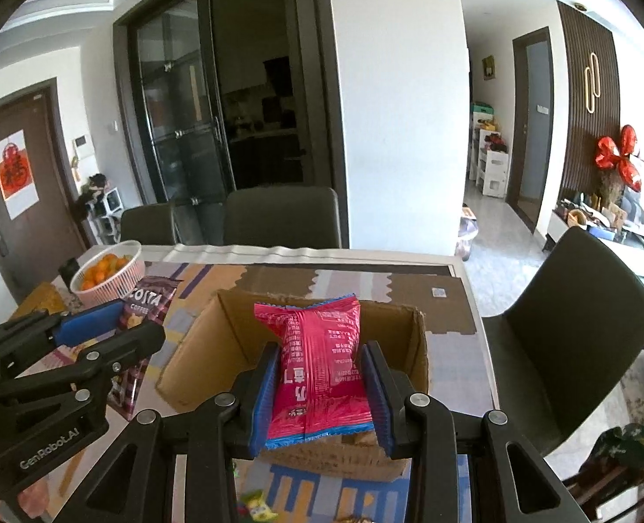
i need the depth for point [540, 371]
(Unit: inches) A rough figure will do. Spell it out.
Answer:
Nineteen inches
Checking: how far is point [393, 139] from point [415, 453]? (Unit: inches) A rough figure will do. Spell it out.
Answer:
Fifty-one inches
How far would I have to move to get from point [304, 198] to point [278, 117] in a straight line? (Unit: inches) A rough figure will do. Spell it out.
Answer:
One hundred twenty-one inches
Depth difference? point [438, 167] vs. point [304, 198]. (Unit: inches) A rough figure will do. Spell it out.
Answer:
Sixteen inches
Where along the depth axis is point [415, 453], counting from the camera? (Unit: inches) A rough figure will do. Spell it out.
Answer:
Two inches
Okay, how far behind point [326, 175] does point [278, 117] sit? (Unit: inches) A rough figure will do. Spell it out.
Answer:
Sixty-eight inches
